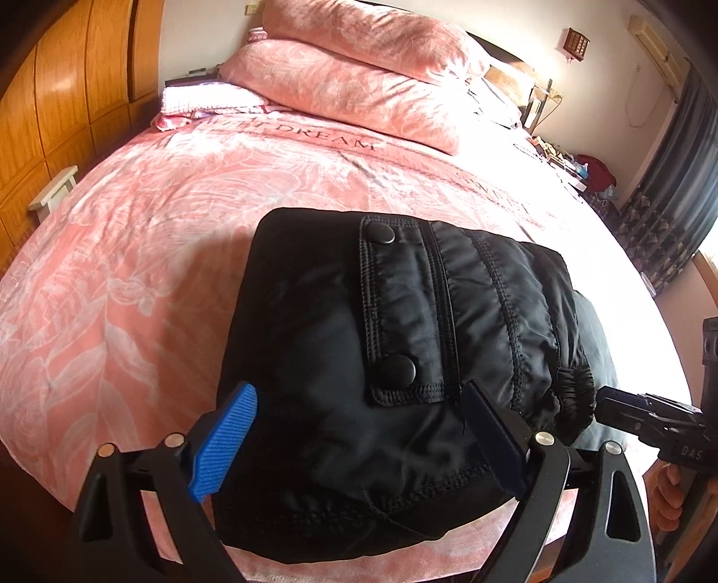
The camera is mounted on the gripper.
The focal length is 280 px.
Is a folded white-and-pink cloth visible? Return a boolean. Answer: True
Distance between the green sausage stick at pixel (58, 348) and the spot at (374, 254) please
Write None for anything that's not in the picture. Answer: None
